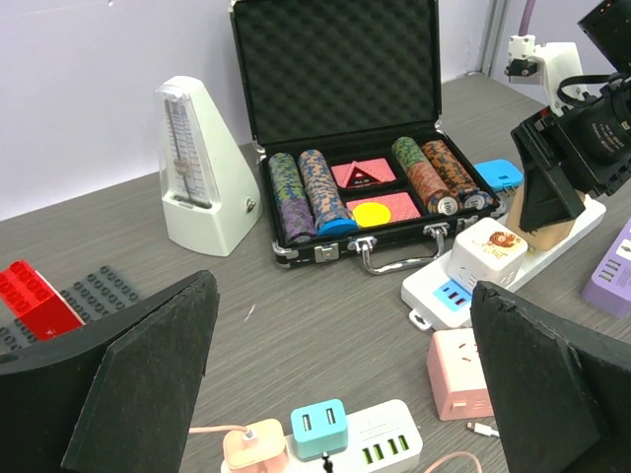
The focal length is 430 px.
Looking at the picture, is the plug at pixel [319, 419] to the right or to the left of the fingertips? left
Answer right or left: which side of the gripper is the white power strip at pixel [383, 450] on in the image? right
